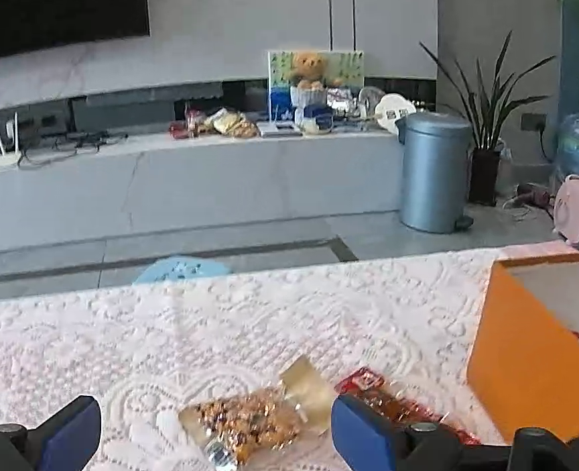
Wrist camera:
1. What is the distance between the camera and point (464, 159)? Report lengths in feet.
5.6 ft
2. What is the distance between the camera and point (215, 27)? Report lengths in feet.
5.7 ft
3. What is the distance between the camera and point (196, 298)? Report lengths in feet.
1.8 ft
